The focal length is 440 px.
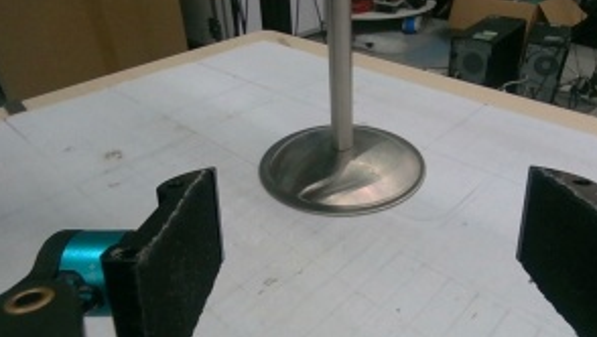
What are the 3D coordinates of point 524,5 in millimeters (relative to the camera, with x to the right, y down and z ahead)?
(1211, -875, 2298)

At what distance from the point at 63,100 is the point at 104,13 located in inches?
53.92

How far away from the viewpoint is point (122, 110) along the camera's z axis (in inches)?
20.80

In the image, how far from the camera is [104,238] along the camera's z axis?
0.080 meters

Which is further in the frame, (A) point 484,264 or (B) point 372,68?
(B) point 372,68

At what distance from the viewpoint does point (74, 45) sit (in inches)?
68.69

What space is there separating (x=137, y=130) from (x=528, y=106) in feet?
1.421

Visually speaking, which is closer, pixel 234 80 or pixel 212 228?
pixel 212 228

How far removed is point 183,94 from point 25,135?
176 millimetres

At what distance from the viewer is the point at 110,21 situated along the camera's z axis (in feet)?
5.958

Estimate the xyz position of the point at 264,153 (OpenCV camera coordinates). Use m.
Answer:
(-0.031, -0.014, 0.422)

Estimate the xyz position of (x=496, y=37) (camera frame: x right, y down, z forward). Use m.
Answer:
(0.758, -0.501, 1.650)

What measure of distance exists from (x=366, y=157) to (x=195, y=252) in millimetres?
314

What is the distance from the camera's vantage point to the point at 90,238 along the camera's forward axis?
81 mm

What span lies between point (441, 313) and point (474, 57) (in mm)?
1614

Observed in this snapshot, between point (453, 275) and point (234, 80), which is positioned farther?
point (234, 80)

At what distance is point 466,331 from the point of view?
0.244 m

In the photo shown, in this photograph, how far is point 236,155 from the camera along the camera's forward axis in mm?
426

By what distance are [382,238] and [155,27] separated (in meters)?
1.922

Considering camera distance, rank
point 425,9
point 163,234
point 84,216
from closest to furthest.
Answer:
point 163,234
point 84,216
point 425,9

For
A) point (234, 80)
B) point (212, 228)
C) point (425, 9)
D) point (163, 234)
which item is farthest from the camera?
point (425, 9)

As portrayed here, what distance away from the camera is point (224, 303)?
27.4cm

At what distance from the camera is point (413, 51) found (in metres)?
2.605
